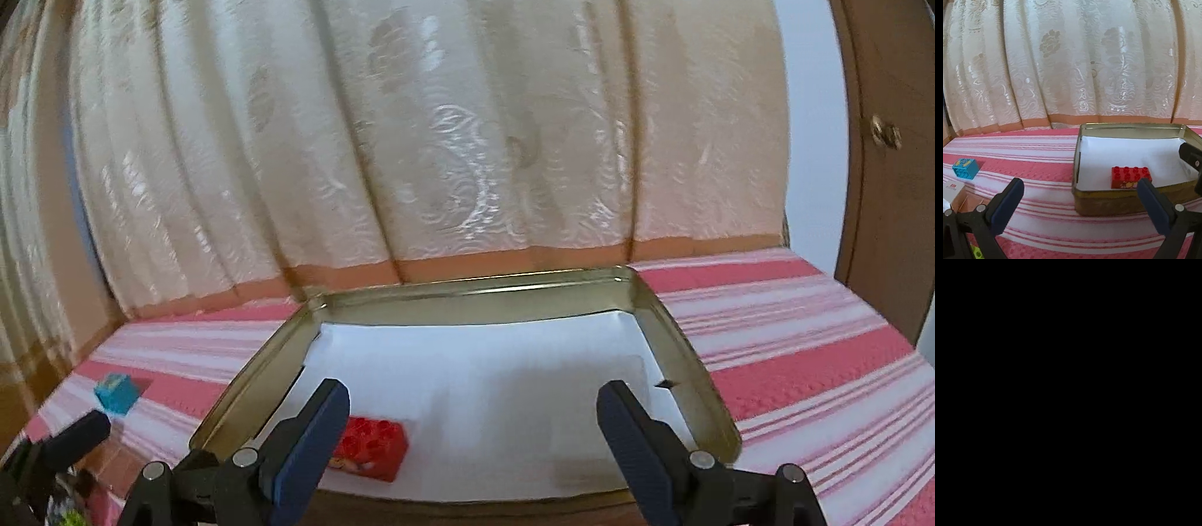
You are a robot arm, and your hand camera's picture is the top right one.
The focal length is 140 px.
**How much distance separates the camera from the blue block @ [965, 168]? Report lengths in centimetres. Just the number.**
21.5

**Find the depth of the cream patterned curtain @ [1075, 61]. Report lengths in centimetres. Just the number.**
32.9

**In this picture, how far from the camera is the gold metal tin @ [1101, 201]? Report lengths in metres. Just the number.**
0.138

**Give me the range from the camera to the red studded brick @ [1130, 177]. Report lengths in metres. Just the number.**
0.179

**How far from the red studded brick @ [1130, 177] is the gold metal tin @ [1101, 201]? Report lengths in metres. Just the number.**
0.067

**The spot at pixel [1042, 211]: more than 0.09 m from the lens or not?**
Yes

